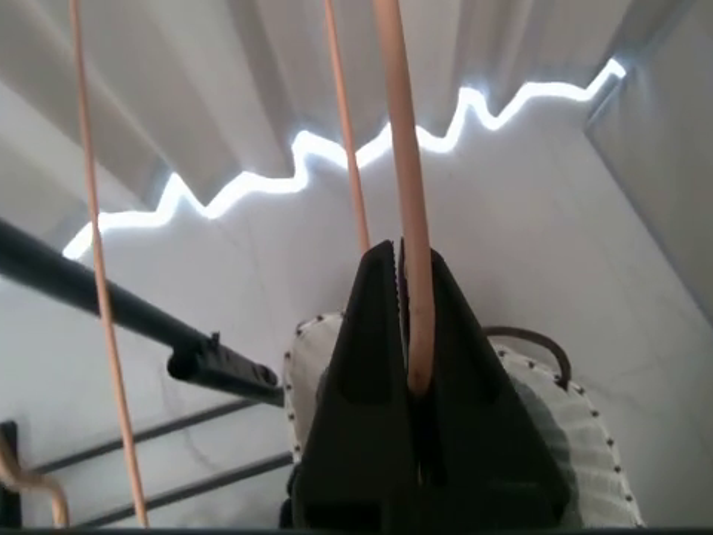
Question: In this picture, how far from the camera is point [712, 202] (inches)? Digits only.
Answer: 38.5

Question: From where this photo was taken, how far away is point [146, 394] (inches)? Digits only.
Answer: 43.7

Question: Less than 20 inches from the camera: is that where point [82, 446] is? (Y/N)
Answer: N.

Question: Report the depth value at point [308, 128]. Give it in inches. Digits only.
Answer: 43.4

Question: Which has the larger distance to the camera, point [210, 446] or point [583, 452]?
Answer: point [210, 446]

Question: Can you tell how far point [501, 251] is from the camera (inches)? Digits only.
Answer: 45.3

